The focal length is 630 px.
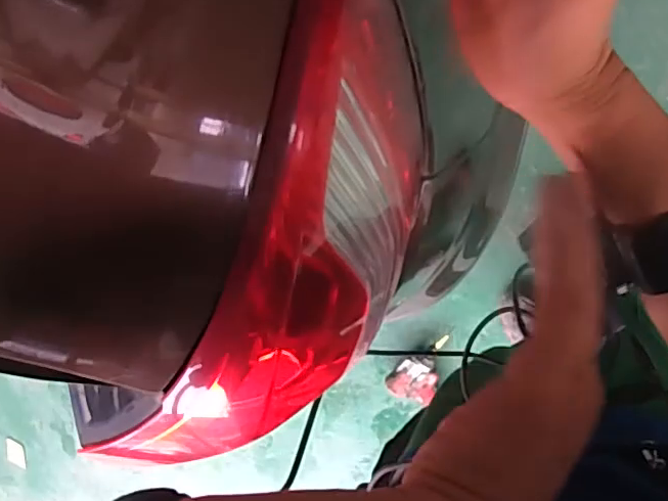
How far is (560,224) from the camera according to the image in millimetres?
220

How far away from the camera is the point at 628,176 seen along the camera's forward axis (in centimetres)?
25.6

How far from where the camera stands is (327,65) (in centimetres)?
28.2

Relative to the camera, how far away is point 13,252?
0.677 ft

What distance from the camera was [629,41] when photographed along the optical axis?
1138mm

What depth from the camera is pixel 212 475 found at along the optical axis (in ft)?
5.240

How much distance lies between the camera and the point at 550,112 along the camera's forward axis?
263 mm

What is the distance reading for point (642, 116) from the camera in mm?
244

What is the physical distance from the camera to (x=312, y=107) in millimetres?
280
